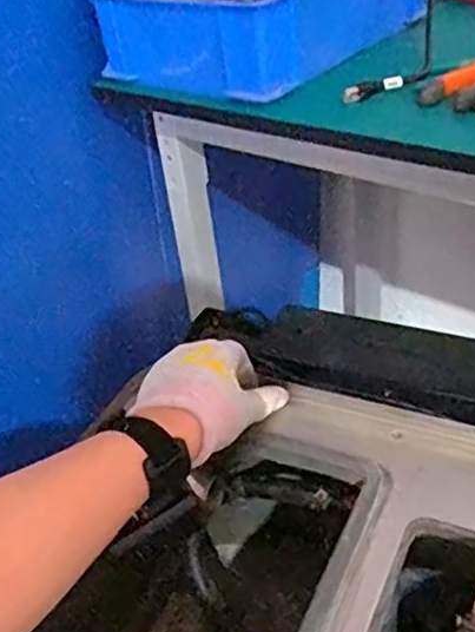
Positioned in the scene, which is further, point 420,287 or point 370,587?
point 420,287

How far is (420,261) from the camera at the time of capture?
144.5 cm

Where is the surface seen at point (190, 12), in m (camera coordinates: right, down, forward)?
(-0.045, -0.291, 0.694)

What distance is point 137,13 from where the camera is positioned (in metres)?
0.732

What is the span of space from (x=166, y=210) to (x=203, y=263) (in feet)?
0.293

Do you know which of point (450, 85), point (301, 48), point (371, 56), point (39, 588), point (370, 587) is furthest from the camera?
point (371, 56)

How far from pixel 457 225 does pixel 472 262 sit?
9.0 cm

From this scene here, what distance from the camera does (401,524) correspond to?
45.2 centimetres

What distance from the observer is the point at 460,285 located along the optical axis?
1466mm

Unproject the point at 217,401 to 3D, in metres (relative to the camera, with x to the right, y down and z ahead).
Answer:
(-0.013, 0.058, 0.469)

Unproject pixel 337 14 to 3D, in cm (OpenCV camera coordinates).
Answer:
(10.3, -31.0, 74.4)

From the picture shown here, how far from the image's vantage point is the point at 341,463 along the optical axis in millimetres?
498

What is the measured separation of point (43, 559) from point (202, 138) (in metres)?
0.634

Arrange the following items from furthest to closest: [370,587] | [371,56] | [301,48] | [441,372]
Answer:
1. [371,56]
2. [301,48]
3. [441,372]
4. [370,587]

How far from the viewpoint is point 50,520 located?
14.28 inches

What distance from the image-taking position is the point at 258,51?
2.234 ft

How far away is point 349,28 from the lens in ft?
2.520

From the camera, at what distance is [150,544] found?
1.888 feet

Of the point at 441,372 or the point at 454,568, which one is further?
the point at 441,372

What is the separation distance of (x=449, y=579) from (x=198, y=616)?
0.707ft

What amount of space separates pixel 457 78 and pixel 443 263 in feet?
2.715

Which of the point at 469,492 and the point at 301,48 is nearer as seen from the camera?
the point at 469,492

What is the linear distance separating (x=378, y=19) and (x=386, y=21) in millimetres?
15
